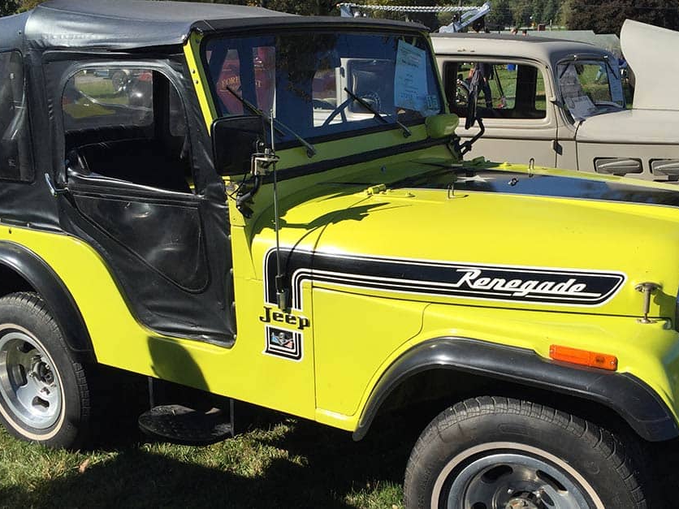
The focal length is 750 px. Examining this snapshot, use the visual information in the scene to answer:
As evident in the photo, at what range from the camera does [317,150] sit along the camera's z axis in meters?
3.18

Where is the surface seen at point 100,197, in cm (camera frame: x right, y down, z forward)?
(-103, -24, 328)

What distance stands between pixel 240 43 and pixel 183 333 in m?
1.21

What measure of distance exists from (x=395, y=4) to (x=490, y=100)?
551 inches

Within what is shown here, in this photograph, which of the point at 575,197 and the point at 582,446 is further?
the point at 575,197

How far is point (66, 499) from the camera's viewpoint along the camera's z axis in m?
3.52

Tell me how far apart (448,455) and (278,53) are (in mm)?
1748

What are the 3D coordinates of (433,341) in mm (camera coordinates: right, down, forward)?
(312, 289, 2485)

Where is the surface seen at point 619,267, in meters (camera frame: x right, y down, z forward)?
(0.88, 0.04, 2.32)

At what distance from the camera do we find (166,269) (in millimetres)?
3172

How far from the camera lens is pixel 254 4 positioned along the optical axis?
2213cm

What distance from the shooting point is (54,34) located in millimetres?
3276

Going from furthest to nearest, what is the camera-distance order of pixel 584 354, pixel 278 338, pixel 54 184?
pixel 54 184, pixel 278 338, pixel 584 354

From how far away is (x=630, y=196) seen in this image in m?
2.97

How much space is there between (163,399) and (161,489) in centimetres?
44

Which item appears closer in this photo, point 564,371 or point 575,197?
point 564,371

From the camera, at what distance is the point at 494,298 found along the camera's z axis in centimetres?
244

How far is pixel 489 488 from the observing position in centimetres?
256

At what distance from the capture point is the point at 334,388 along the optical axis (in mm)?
2757

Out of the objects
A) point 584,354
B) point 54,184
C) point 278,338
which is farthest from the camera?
point 54,184

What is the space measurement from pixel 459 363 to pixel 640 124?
400cm

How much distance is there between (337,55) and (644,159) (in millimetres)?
3147

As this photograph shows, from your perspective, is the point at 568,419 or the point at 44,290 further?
the point at 44,290
